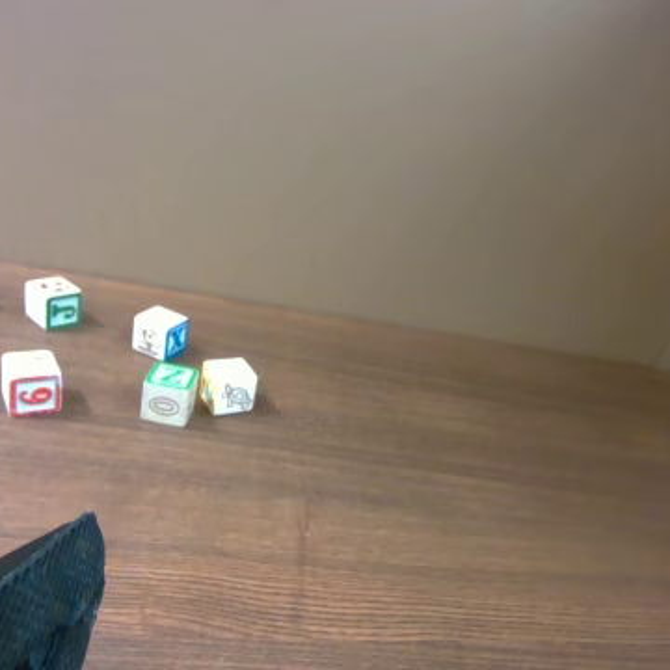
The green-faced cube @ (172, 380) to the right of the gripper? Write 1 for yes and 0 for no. 0
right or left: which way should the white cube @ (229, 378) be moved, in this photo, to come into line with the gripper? Right
